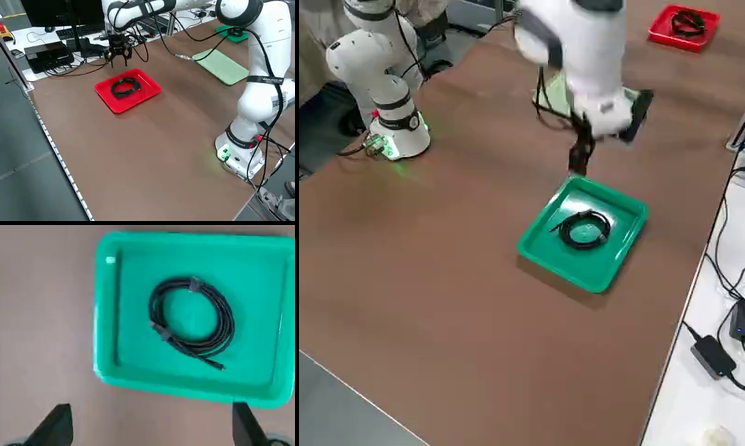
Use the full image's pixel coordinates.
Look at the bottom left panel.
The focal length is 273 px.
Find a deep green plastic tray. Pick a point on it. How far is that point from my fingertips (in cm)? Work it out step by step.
Where the fingertips would meet: at (154, 403), depth ≈ 15.6 cm
Deep green plastic tray: at (260, 371), depth ≈ 44.7 cm
Ahead = object depth - fingertip depth = 44.7 - 15.6 = 29.1 cm
Right of the fingertips ≈ 15.9 cm
Down from the fingertips ≈ 4.8 cm
Straight-line distance = √(ahead² + right² + down²) = √(29.1² + 15.9² + 4.8²) = 33.5 cm
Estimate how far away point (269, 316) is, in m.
0.436
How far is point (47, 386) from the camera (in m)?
0.544
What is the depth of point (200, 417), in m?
0.481
